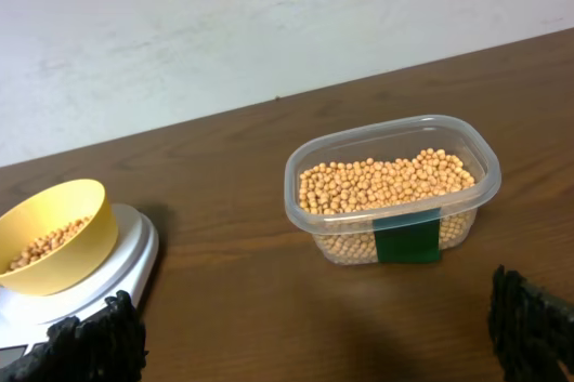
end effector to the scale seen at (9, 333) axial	14.9 centimeters
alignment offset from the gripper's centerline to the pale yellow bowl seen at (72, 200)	left by 23.8 centimeters / down by 8.4 centimeters
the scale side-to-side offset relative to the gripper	left by 25.5 centimeters
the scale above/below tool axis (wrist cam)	down by 16.4 centimeters
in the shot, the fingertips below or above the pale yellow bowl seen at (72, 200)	below
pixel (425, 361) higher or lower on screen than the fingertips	lower
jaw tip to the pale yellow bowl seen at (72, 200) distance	35.3 centimeters
